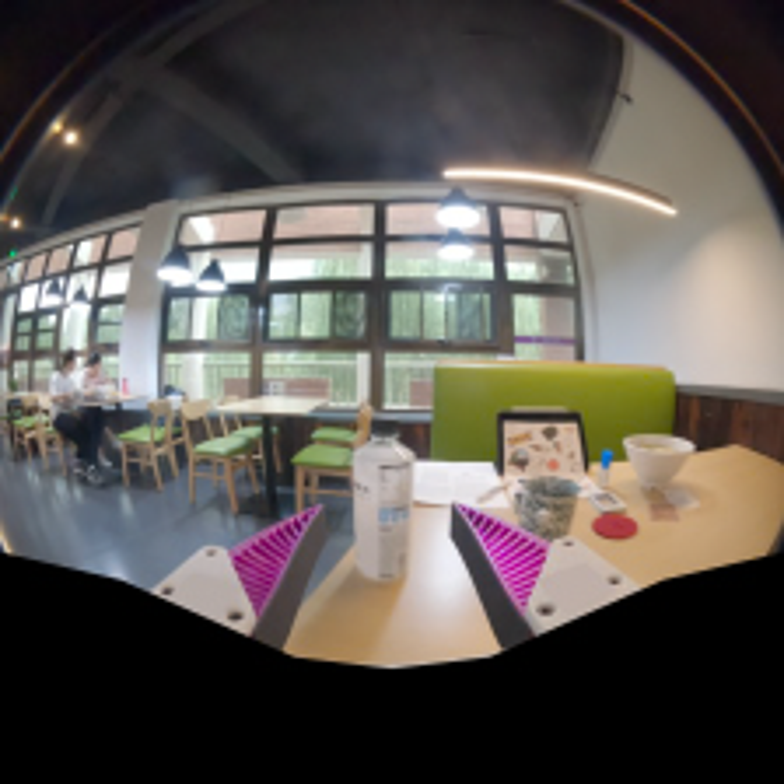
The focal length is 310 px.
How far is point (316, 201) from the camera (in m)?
3.05
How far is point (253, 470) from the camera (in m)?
2.24
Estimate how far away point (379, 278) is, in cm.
316.2
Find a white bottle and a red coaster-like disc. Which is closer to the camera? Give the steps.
White bottle: pixel (383, 467), depth: about 31.4 cm
Red coaster-like disc: pixel (610, 526), depth: about 35.2 cm
Comparison: 31.4 < 35.2
Answer: white bottle
